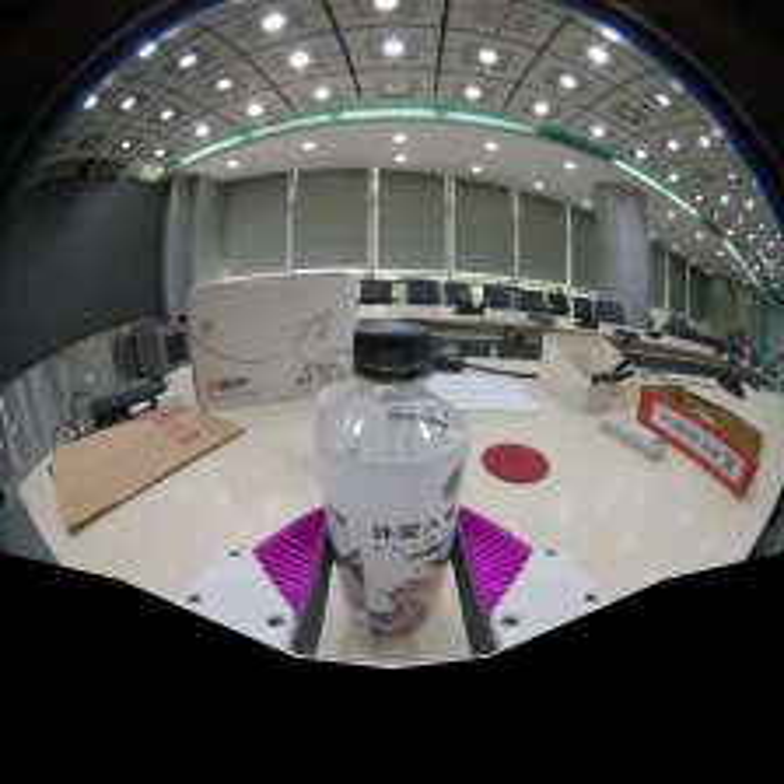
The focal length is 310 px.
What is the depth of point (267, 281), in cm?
45.9
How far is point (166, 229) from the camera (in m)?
2.924
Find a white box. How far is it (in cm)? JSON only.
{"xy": [257, 337], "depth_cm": 48.3}
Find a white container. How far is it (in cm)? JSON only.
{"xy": [390, 453], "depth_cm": 10.4}
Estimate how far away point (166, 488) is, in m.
0.273
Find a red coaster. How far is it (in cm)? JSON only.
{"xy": [519, 463], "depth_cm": 35.4}
